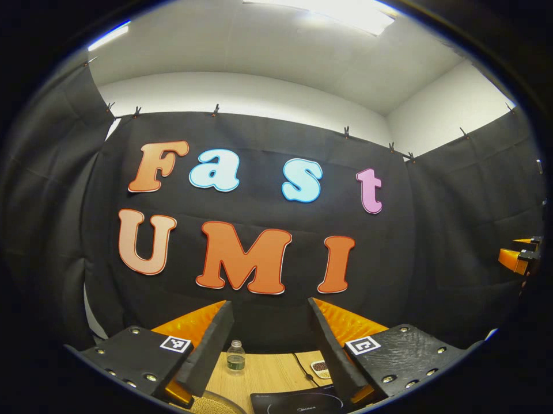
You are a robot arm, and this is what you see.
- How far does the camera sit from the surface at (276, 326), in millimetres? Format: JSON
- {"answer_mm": 565}
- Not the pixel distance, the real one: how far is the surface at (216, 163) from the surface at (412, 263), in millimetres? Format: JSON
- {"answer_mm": 1014}
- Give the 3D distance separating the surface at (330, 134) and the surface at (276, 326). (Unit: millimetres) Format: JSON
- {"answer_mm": 990}
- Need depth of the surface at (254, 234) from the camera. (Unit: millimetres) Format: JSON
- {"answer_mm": 617}
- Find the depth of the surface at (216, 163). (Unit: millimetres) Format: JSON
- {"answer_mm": 679}
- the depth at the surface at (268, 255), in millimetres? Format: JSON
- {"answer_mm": 595}
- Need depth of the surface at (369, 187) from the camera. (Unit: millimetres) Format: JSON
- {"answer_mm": 733}
